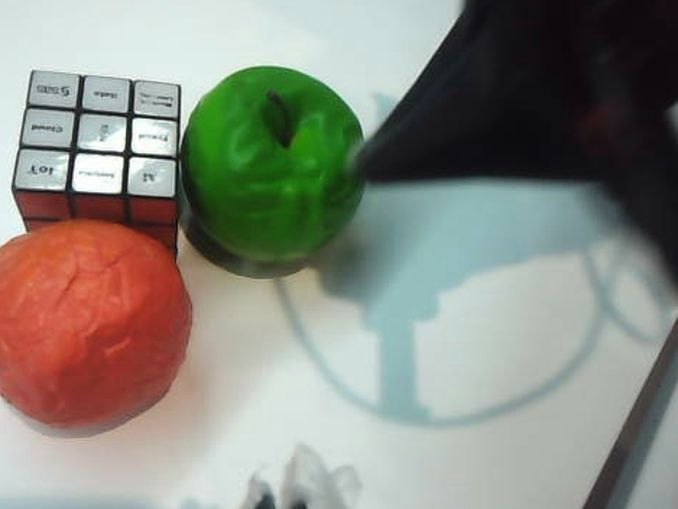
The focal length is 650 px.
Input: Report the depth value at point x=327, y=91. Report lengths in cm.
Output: about 27.4 centimetres
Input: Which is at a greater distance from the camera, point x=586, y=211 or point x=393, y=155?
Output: point x=586, y=211
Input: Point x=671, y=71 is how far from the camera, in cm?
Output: about 15.2 centimetres
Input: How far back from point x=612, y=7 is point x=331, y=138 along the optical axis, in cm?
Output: about 11.2 centimetres
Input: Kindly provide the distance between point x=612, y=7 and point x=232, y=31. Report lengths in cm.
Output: about 25.9 centimetres
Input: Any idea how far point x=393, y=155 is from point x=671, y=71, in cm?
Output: about 8.0 centimetres
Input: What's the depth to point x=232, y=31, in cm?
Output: about 36.9 centimetres
